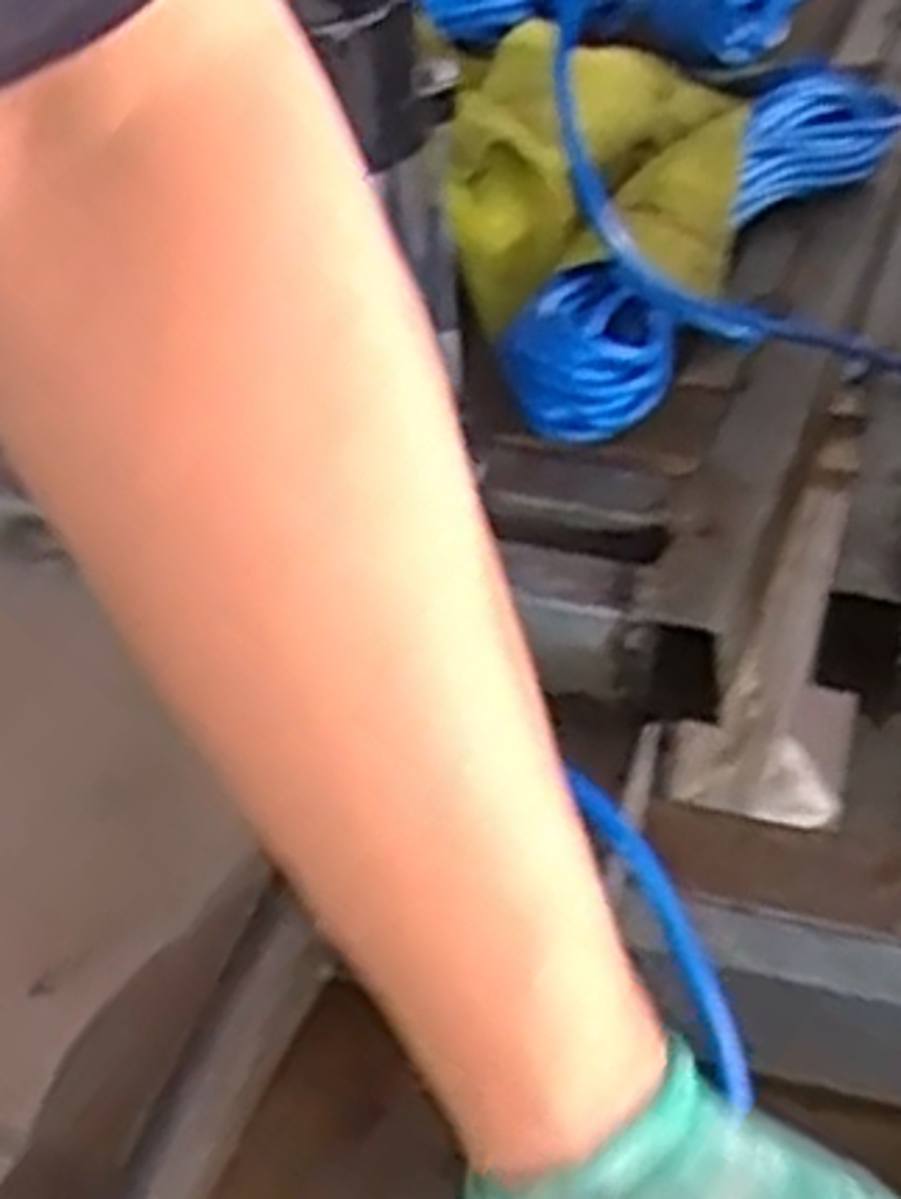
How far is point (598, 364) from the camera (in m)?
0.789
